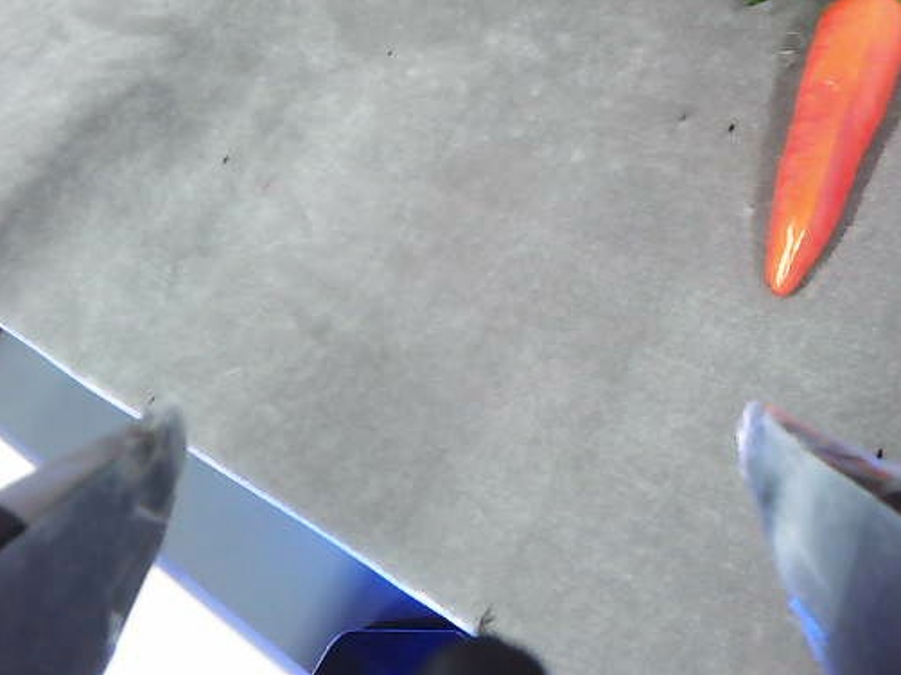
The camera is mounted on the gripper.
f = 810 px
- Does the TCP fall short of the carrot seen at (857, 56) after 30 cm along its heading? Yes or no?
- No.
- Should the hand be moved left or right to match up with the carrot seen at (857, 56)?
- From what I can see, right.
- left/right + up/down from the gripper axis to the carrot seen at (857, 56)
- Shift 16.3 cm to the right and 3.3 cm up.
